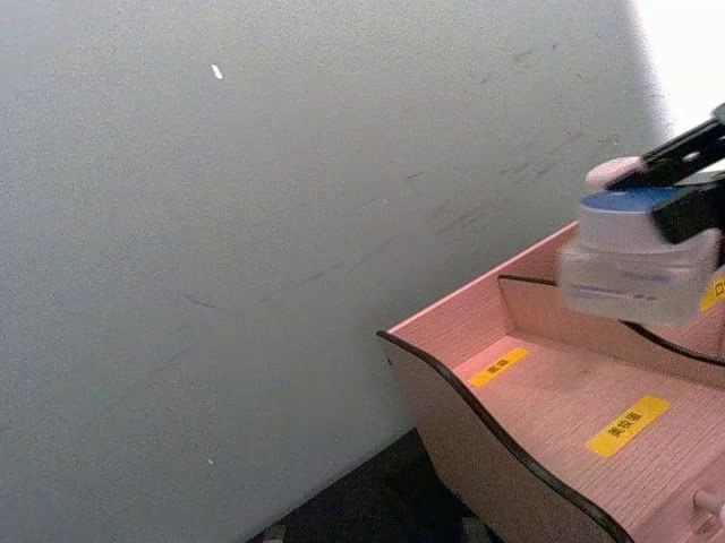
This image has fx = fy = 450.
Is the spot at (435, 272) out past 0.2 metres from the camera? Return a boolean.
True
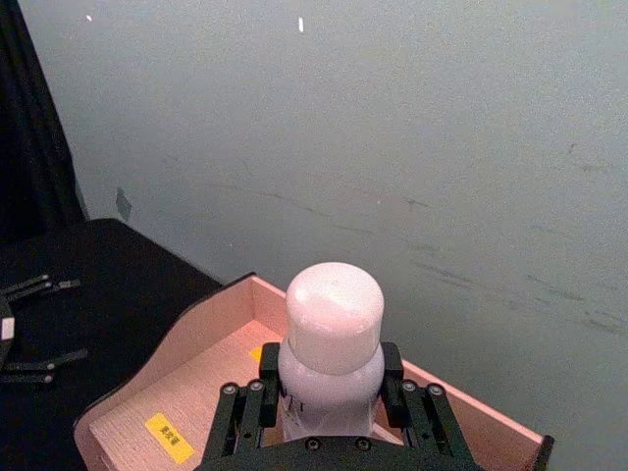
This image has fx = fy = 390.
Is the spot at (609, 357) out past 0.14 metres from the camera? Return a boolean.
True
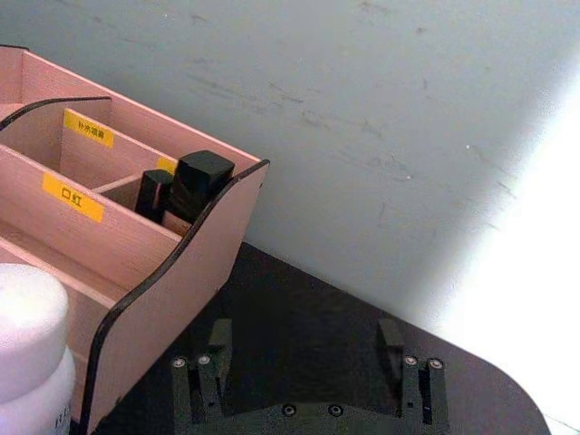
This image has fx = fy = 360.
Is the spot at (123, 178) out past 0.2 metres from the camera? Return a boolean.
True
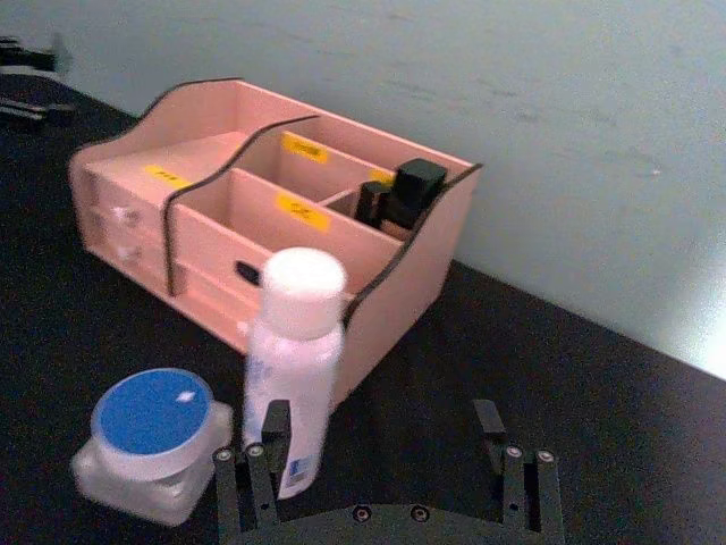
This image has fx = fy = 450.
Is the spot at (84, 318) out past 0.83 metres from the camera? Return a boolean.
False
